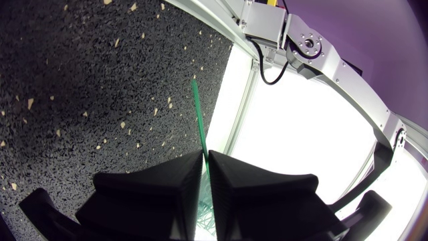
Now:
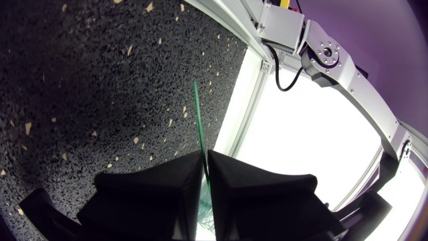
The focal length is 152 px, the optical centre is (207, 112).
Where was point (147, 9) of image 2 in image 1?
[131, 9]
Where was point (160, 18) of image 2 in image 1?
[142, 16]
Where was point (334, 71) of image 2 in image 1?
[316, 61]
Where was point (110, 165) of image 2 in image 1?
[98, 147]
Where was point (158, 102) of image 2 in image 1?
[143, 91]
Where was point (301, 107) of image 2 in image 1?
[293, 104]
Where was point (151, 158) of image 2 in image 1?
[138, 145]
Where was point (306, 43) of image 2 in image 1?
[288, 36]
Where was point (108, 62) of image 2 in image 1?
[98, 52]
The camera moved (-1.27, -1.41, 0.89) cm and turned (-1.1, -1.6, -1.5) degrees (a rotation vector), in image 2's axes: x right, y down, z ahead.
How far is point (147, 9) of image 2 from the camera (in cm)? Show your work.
In image 1: (131, 9)
Lens distortion: too large to triangulate
Estimated depth: about 6.3 cm
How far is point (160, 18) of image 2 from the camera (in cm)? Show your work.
In image 1: (142, 16)
Lens distortion: too large to triangulate
Estimated depth: about 7.4 cm
